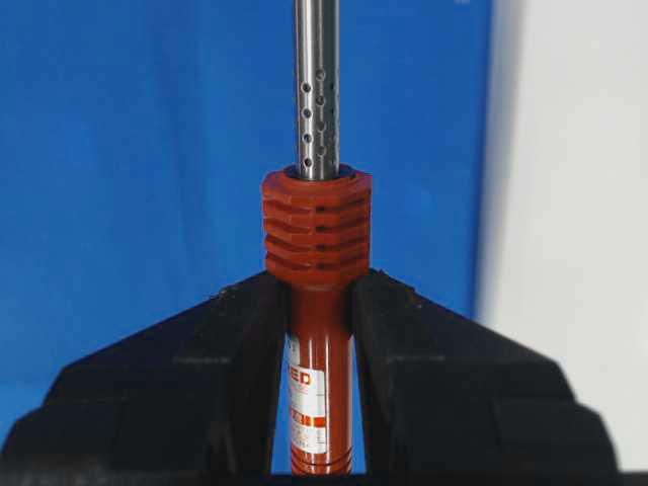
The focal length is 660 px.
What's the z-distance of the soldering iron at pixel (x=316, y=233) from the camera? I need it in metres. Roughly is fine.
It's roughly 0.14m from the lens.

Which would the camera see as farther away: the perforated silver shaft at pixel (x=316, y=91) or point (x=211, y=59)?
It's point (x=211, y=59).

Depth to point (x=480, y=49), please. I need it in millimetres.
It's roughly 248mm from the lens.

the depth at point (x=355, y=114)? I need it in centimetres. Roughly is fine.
Its depth is about 25cm.

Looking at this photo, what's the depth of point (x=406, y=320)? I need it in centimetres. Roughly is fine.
It's about 10cm away.

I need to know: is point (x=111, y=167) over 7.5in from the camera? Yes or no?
yes

